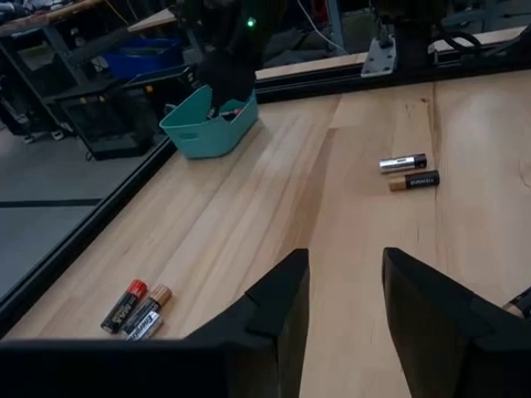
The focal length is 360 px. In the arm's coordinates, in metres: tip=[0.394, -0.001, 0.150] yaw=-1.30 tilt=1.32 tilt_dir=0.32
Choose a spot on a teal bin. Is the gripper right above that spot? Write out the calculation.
Teal bin: pixel (205, 138)
Spot straight below the gripper: below the picture
Error right in the picture: about -0.179 m
Error up in the picture: about 0.372 m
Picture right, in the arm's axes = (cos(yaw), sin(yaw)) = (cos(-1.30), sin(-1.30)) = (0.267, -0.964)
Picture up, in the arm's axes = (-sin(yaw), cos(yaw)) = (0.964, 0.267)
Move = error right * picture right + error up * picture up = -0.179 * (0.267, -0.964) + 0.372 * (0.964, 0.267) = (0.311, 0.272) m
New position = tip + move = (0.394, -0.001) + (0.311, 0.272) = (0.705, 0.271) m
Length of the move = sqrt(0.311^2 + 0.272^2) = 0.413 m
Lined up (within 0.02 m)? 0.413 >= 0.02, so no
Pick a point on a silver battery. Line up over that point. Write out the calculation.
Silver battery: pixel (151, 322)
Spot straight below the gripper: below the picture
Error right in the picture: about -0.172 m
Error up in the picture: about 0.104 m
Picture right, in the arm's axes = (cos(yaw), sin(yaw)) = (cos(-1.30), sin(-1.30)) = (0.267, -0.964)
Picture up, in the arm's axes = (-sin(yaw), cos(yaw)) = (0.964, 0.267)
Move = error right * picture right + error up * picture up = -0.172 * (0.267, -0.964) + 0.104 * (0.964, 0.267) = (0.054, 0.194) m
New position = tip + move = (0.394, -0.001) + (0.054, 0.194) = (0.448, 0.193) m
Length of the move = sqrt(0.054^2 + 0.194^2) = 0.201 m
Already lined up (within 0.02 m)? 0.201 >= 0.02, so no
